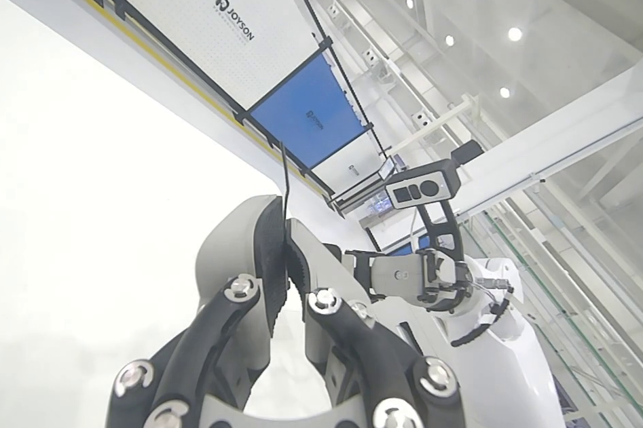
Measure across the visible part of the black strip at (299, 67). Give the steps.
True size: about 83.9 cm
Edge pixels: (250, 112), (331, 39)
Size in pixels = sqrt((331 - 250)^2 + (112 - 39)^2) = 109 px
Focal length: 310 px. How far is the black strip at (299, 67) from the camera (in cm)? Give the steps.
Depth = focal length * true size / size in pixels = 310 * 83.9 / 109 = 238.6 cm
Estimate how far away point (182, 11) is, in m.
1.898
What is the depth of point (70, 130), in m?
0.328
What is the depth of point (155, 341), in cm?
28.1
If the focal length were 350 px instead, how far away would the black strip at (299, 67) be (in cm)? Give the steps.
Depth = focal length * true size / size in pixels = 350 * 83.9 / 109 = 269.4 cm
